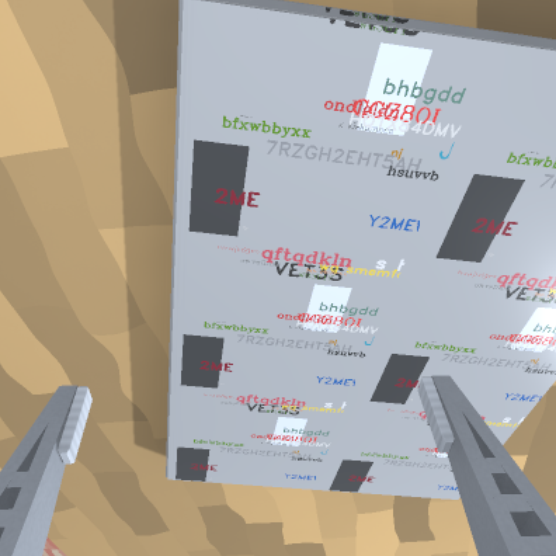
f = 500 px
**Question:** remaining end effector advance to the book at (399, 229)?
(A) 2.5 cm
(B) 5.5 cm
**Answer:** (B)

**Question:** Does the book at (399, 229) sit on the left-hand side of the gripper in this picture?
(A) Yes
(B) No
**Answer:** (B)

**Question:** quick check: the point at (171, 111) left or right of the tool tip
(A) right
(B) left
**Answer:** (B)

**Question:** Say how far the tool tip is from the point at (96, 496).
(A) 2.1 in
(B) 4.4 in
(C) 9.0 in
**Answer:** (C)

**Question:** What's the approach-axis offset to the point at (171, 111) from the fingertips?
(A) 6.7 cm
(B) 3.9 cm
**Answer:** (A)

